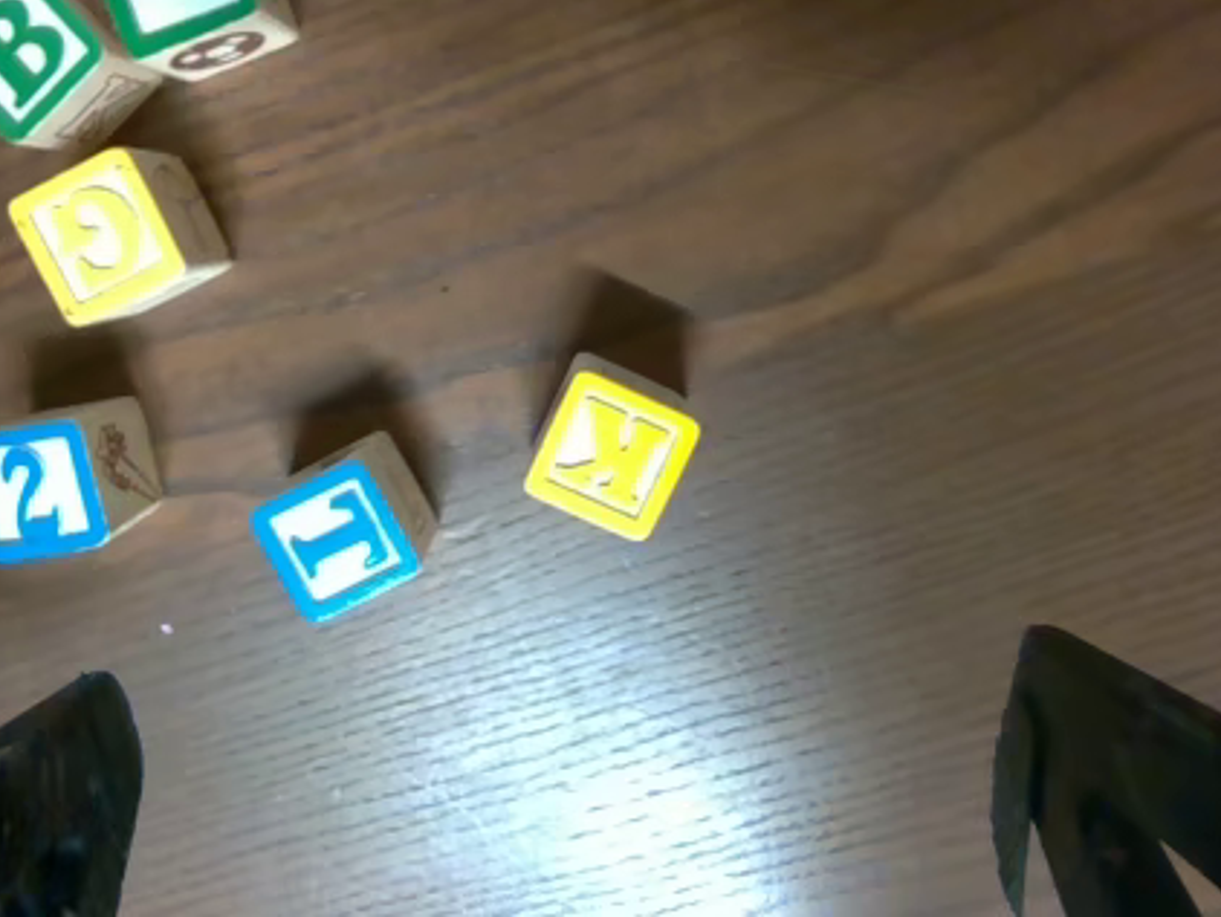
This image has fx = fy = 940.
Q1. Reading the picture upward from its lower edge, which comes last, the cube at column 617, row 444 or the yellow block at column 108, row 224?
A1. The yellow block.

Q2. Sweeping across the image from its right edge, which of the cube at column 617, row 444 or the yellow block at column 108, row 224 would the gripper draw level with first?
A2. The cube.

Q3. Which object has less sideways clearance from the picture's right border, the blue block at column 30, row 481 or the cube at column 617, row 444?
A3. The cube.

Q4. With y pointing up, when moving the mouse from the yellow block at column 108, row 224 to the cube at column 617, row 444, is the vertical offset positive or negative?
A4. Negative.

